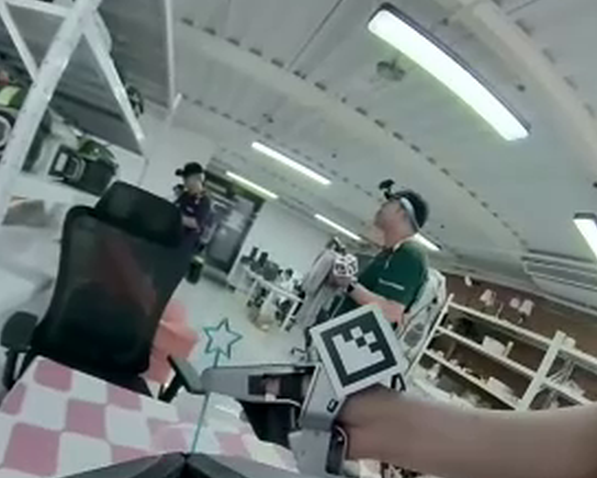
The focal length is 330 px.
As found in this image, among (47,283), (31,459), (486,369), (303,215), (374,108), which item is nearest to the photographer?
(31,459)

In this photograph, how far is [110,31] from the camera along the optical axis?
55.78 inches

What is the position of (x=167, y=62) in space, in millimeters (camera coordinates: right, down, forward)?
(-637, -982, 1625)

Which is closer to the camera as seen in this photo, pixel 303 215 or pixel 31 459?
pixel 31 459

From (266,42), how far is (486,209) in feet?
10.297

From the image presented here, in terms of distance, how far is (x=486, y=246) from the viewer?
483.8cm

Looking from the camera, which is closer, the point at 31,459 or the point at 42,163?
the point at 31,459

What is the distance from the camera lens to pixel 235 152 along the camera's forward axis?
16.694 ft

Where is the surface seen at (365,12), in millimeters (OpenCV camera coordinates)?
(536, -1541, 2200)

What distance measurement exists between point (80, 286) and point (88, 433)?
2.740 feet

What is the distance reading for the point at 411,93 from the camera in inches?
113.43

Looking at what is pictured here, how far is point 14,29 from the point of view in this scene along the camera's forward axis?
528 mm

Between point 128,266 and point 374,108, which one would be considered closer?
point 128,266

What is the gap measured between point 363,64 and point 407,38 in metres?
1.011

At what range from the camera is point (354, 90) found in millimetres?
3223

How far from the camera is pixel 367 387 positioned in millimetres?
279

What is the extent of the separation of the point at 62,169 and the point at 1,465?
141.0cm

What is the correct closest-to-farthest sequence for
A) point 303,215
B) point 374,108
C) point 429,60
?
point 429,60 < point 374,108 < point 303,215

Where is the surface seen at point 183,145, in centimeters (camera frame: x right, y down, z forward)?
(-175.7, -154.4, 506.7)

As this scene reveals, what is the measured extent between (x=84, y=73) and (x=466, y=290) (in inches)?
210.11

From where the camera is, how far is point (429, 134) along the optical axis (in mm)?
3371

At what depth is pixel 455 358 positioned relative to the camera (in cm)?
474.3

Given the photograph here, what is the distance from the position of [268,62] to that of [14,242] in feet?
9.447
